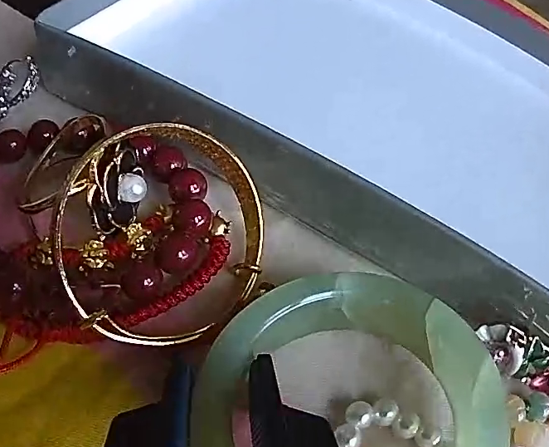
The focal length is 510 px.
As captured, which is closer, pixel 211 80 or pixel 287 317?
pixel 287 317

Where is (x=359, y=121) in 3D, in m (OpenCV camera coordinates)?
(0.034, -0.040, 0.198)

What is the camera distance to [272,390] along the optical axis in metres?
0.102

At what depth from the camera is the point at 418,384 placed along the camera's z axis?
14.0 centimetres

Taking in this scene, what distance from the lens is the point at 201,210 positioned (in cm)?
14.4

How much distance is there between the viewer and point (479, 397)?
11.9cm

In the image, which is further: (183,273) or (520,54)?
(520,54)

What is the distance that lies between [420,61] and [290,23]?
65mm

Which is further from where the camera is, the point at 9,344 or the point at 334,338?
the point at 334,338

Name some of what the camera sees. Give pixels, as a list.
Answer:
- jade bangle (460, 356)
- gold bangle (253, 206)

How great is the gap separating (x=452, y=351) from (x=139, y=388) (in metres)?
0.083

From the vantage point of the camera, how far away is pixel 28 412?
0.374ft

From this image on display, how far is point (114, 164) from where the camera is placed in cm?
13.6

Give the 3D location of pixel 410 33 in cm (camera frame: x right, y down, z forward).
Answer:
(7.3, -9.8, 24.7)

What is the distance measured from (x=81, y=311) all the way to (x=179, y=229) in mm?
36

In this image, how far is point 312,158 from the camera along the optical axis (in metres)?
0.144

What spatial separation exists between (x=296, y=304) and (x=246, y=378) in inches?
1.00

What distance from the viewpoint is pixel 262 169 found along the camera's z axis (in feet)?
0.518
